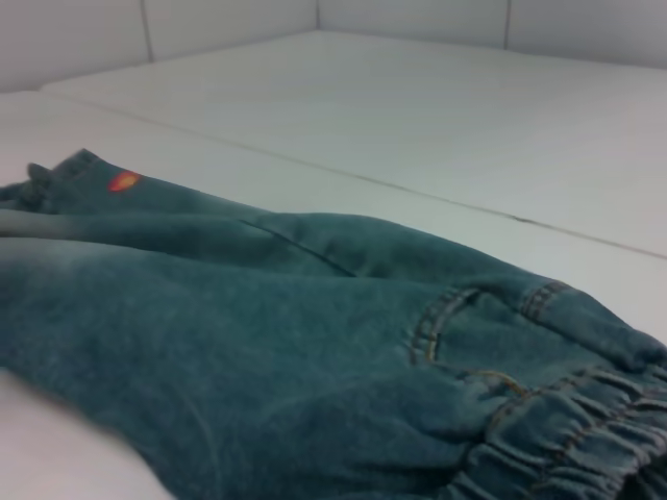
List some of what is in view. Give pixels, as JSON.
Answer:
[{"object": "waist", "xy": [563, 438]}]

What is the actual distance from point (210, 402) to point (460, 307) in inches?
4.49

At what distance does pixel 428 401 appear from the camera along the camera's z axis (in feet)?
0.741

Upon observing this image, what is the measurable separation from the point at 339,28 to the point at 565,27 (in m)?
0.412

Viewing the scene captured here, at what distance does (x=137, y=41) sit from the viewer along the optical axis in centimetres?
91.9

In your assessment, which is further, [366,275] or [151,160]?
[151,160]

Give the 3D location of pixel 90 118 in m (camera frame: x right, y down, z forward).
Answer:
(-0.275, -0.147, 0.700)

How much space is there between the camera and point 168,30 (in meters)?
0.953

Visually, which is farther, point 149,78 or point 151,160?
point 149,78

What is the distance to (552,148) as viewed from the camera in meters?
0.585

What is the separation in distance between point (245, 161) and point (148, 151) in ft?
0.325

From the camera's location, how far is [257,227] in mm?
359

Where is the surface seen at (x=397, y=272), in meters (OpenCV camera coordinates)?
(0.029, 0.011, 0.322)

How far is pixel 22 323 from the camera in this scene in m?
0.300

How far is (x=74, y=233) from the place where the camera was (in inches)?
14.78

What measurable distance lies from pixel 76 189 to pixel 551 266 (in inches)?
12.89

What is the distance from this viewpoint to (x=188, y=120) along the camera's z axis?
0.685m

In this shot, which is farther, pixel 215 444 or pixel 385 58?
pixel 385 58
